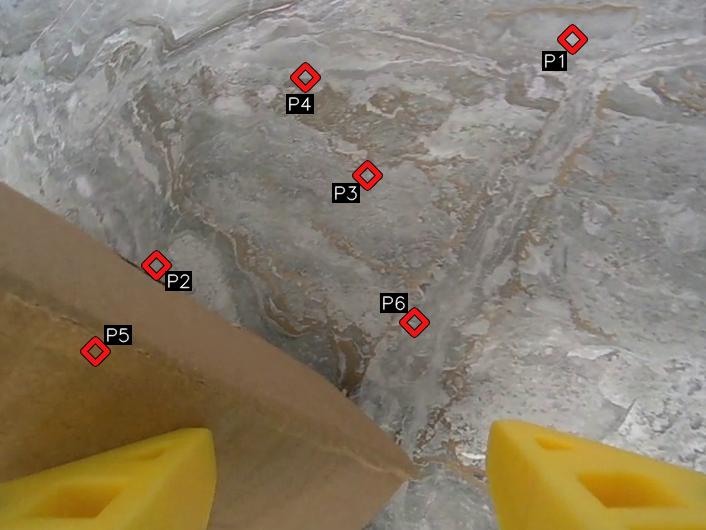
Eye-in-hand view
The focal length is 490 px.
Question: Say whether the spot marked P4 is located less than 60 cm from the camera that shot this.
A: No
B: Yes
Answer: B

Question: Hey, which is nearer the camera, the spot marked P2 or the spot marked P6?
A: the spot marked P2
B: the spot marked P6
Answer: B

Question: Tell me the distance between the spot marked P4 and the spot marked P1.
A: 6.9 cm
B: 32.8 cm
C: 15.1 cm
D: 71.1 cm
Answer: C

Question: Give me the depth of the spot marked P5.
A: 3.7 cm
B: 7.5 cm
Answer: B

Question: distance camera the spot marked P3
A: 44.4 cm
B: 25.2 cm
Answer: B

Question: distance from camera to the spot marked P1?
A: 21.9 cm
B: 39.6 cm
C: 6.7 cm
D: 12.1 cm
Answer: A

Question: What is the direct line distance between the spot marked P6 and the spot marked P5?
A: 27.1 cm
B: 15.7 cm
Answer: B

